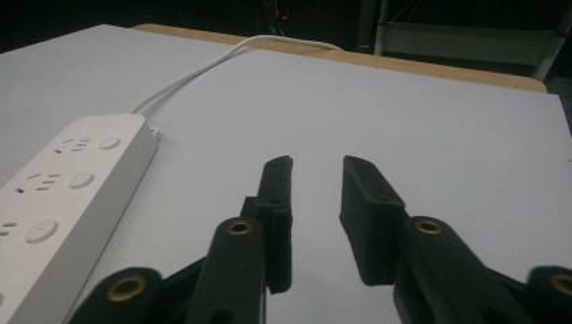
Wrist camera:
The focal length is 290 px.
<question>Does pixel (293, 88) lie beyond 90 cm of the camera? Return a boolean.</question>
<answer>False</answer>
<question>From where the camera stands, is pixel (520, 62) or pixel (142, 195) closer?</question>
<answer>Pixel (142, 195).</answer>
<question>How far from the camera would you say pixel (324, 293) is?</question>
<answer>About 16.4 cm.</answer>
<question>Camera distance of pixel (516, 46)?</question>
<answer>About 146.4 cm.</answer>
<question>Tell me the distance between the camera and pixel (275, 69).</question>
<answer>About 41.2 cm.</answer>
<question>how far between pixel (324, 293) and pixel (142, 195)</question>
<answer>About 15.7 cm.</answer>
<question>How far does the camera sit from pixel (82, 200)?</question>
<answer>About 18.4 cm.</answer>
